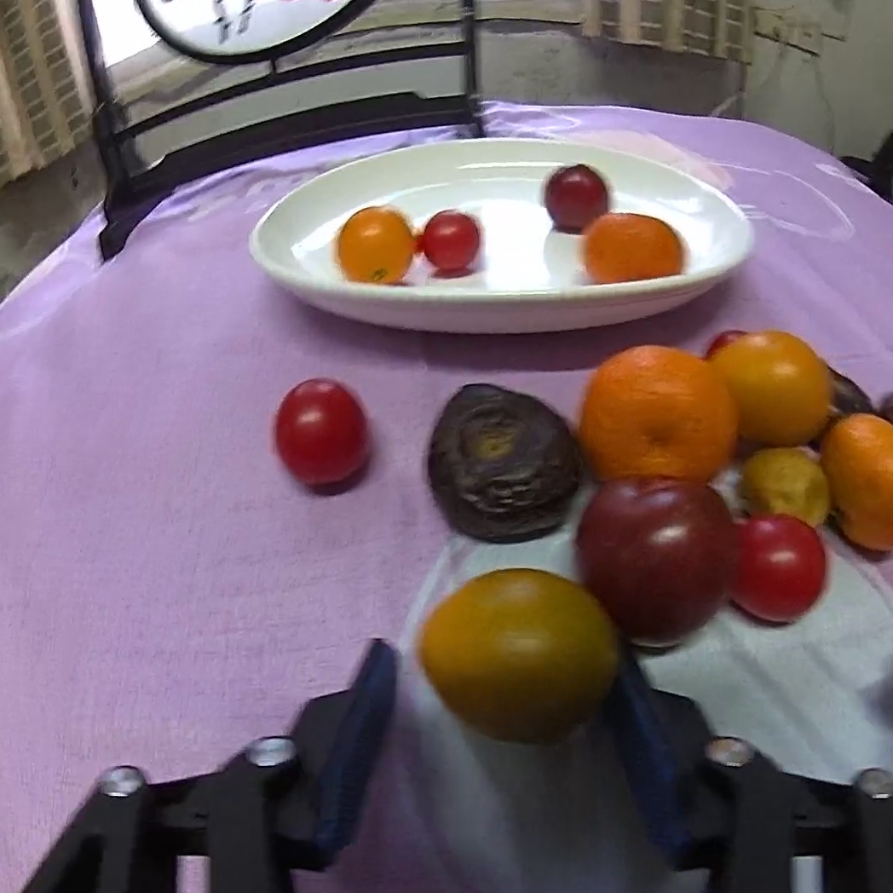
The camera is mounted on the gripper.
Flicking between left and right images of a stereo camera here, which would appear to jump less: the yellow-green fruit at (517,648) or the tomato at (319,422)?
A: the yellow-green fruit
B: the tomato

B

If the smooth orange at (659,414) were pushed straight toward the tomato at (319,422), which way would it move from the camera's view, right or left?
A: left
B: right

A

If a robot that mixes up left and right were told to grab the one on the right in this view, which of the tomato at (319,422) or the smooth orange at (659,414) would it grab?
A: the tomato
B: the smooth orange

A

